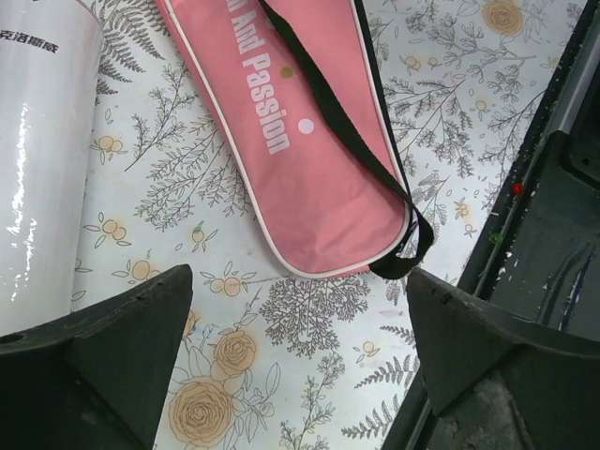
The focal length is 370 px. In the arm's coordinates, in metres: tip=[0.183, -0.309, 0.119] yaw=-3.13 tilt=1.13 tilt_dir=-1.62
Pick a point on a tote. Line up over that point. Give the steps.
Tote: at (284, 72)
Spot straight below the gripper: (277, 295)
Error right in the picture ≈ -0.003 m
Error up in the picture ≈ 0.141 m
Picture right, in the arm's axes = (cos(yaw), sin(yaw)) = (cos(-3.13), sin(-3.13)) = (-1.000, -0.012)
Picture up, in the arm's axes = (-sin(yaw), cos(yaw)) = (0.012, -1.000)
Move = error right × picture right + error up × picture up = -0.003 × (-1.000, -0.012) + 0.141 × (0.012, -1.000) = (0.005, -0.141) m
New position = tip + move = (0.183, -0.309) + (0.005, -0.141) = (0.188, -0.450) m
Distance to move = √(0.005² + (-0.141)²) = 0.141 m
Lined up before the move (within 0.02 m)? 0.141 ≥ 0.02, so no
